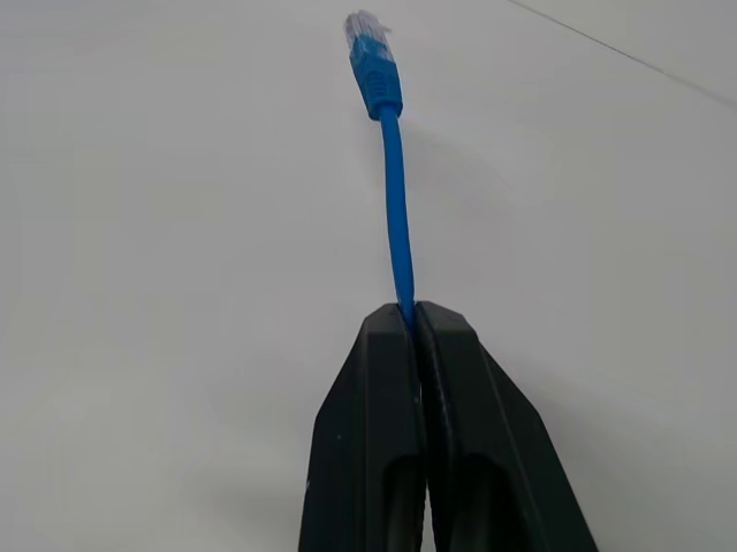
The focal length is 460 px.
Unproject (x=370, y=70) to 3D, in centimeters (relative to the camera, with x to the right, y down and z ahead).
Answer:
(0.2, -5.7, 12.1)

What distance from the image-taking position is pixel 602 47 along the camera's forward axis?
0.251 m

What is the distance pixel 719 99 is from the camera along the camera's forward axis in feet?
0.811

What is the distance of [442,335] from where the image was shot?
7.5 centimetres

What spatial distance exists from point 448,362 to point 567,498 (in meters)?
0.023

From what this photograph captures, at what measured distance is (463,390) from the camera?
0.066m

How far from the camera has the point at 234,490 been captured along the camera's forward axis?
13.1 cm

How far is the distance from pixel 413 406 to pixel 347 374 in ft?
0.042

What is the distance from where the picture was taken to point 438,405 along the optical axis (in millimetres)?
66

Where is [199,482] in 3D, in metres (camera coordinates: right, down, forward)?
(-0.048, 0.059, 0.132)

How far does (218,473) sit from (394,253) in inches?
3.42

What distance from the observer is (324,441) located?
6.2cm

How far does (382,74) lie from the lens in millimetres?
121

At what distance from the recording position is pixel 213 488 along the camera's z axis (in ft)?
0.431

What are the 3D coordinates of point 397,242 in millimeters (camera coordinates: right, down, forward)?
(8, -8, 98)
